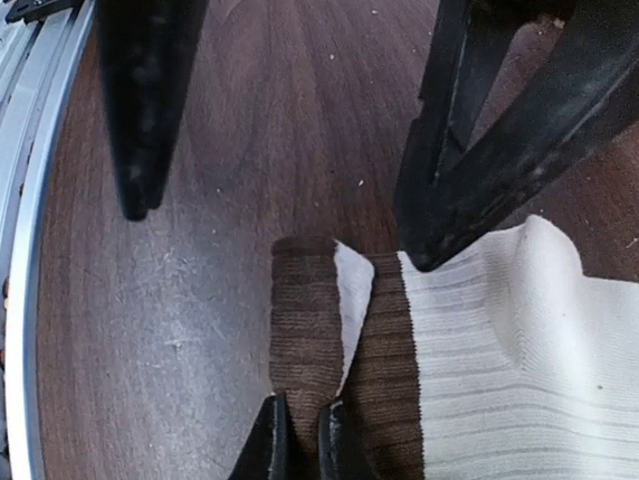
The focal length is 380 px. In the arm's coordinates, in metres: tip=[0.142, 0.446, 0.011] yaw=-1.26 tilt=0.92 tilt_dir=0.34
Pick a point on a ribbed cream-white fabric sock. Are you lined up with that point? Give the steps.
Ribbed cream-white fabric sock: at (534, 348)
Spot straight below the gripper: (304, 412)
Gap right in the image: about 0.073 m
Gap up in the image: about 0.010 m
Image right, in the arm's axes = (cos(yaw), sin(yaw)) = (cos(-1.26), sin(-1.26)) = (0.306, -0.952)
Image up, in the arm's axes = (-sin(yaw), cos(yaw)) = (0.952, 0.306)
Move = gap right * image right + gap up * image up = 0.073 * (0.306, -0.952) + 0.010 * (0.952, 0.306) = (0.032, -0.066) m
New position = tip + move = (0.142, 0.446) + (0.032, -0.066) = (0.174, 0.380) m
Distance to move = sqrt(0.032^2 + (-0.066)^2) = 0.073 m
Lined up (within 0.02 m)? 0.073 >= 0.02, so no
